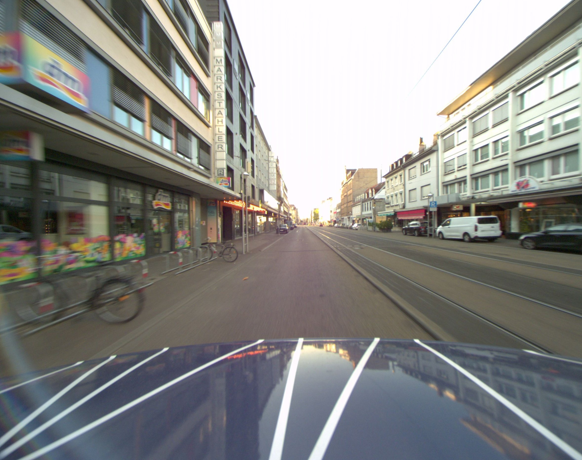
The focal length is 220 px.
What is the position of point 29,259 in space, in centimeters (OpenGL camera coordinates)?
(-629, -72, -575)

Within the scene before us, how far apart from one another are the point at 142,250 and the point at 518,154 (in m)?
25.6

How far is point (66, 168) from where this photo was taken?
6363mm

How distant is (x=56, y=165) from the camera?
20.1 ft

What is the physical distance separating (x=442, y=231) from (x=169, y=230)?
2078cm

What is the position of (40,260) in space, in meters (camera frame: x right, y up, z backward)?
(-6.17, -0.75, -5.87)

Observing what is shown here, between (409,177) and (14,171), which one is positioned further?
(409,177)

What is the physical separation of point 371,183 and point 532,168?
194 feet

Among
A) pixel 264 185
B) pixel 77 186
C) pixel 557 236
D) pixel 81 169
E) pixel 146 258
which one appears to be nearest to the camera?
pixel 81 169

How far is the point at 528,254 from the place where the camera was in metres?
10.8

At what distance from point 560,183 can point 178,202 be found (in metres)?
24.2

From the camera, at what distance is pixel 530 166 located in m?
15.9

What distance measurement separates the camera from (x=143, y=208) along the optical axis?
9.56 m

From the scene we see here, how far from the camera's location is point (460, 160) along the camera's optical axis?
22982 millimetres

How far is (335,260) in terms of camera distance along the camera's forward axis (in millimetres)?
9786

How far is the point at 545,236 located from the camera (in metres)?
10.8

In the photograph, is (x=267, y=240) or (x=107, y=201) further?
(x=267, y=240)

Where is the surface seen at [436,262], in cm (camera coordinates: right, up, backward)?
(559, -123, -835)

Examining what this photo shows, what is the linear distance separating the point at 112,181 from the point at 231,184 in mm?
9359

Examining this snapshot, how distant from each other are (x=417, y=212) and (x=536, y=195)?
15078mm

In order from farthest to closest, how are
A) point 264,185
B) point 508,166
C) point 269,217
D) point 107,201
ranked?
point 269,217 → point 264,185 → point 508,166 → point 107,201

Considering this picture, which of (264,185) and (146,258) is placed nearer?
(146,258)

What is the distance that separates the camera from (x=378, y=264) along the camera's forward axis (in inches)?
328
